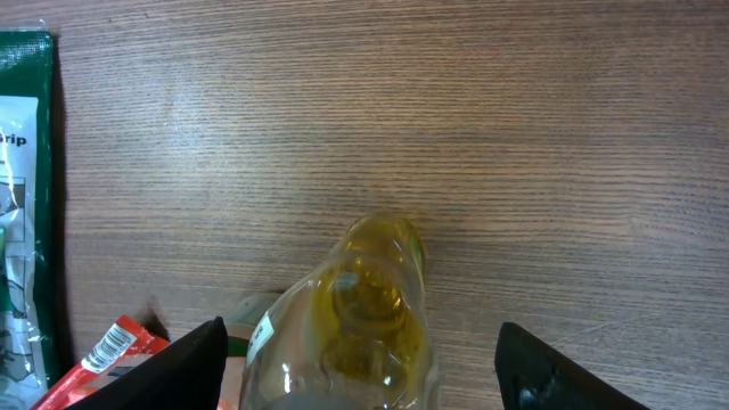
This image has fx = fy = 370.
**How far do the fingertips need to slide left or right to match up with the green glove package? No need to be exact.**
Left 209mm.

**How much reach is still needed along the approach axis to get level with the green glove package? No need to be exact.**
93mm.

